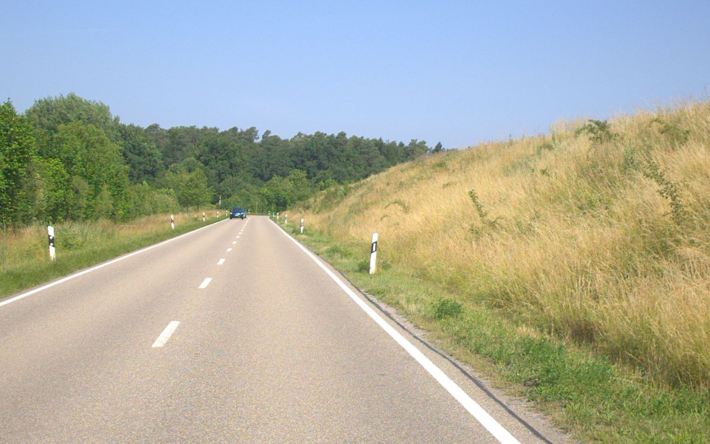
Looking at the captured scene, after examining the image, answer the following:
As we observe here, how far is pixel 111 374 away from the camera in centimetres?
1333

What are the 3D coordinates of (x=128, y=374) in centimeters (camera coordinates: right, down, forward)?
(-207, 138, 1350)

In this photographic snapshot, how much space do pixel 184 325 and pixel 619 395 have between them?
8.10 m

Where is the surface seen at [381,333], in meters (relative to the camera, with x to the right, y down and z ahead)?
(0.33, 1.37, 18.37)

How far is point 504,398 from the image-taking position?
12184mm

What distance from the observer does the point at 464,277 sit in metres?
30.1

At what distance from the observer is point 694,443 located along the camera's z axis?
385 inches

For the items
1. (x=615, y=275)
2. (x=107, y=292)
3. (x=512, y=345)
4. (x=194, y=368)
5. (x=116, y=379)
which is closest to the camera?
(x=116, y=379)

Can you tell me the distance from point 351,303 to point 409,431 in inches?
534

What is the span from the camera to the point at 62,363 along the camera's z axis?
1433 cm

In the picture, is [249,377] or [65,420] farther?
[249,377]

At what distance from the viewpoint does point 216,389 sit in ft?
40.7

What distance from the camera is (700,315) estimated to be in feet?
44.0

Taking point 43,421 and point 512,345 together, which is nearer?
point 43,421

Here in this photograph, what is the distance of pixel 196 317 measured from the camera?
20299mm

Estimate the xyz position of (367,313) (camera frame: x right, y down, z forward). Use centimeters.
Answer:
(19, 133, 2183)

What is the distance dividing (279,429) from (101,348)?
589cm

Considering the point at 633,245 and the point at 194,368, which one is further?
the point at 633,245

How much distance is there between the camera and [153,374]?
1345 cm

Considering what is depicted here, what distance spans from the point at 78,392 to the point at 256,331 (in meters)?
6.33

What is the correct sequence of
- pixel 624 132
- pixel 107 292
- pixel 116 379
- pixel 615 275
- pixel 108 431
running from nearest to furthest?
pixel 108 431, pixel 116 379, pixel 615 275, pixel 107 292, pixel 624 132

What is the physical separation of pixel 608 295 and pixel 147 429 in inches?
444

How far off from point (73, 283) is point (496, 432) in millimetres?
18424
